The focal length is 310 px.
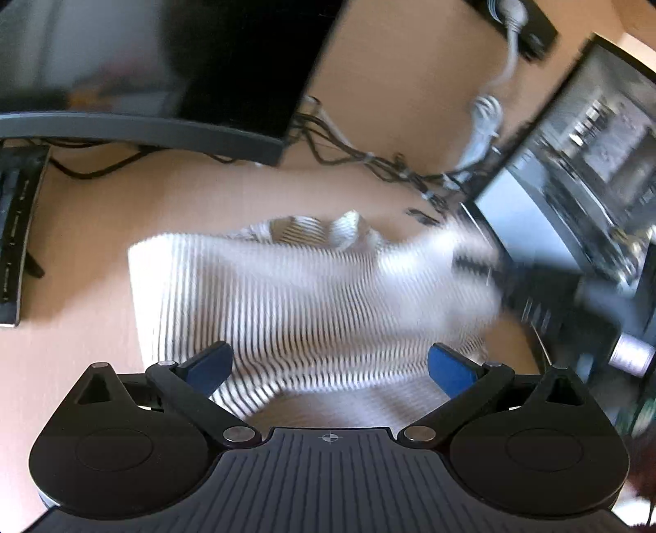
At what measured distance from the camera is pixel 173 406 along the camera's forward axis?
70 millimetres

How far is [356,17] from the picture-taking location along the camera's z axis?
274 mm

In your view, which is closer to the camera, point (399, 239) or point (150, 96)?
point (150, 96)

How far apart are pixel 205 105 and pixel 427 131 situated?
387 mm

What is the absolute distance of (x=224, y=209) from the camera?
267 mm

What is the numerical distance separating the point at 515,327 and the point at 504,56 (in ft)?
1.33

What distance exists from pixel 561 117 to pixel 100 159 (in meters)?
0.58

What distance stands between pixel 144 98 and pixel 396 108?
357mm

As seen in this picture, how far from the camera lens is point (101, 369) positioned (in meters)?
0.08

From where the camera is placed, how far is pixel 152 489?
0.04 m

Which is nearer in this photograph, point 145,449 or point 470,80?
point 145,449

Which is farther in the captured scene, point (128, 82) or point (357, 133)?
point (357, 133)

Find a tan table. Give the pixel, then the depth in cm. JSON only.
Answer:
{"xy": [82, 230], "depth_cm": 18.5}

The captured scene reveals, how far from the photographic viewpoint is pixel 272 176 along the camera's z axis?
0.33 meters

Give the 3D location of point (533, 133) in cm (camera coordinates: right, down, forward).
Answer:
(31.0, -21.6, 35.8)

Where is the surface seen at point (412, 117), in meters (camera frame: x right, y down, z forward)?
(0.125, -0.235, 0.409)

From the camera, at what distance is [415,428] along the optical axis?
6.3 cm

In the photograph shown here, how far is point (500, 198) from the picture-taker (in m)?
0.42
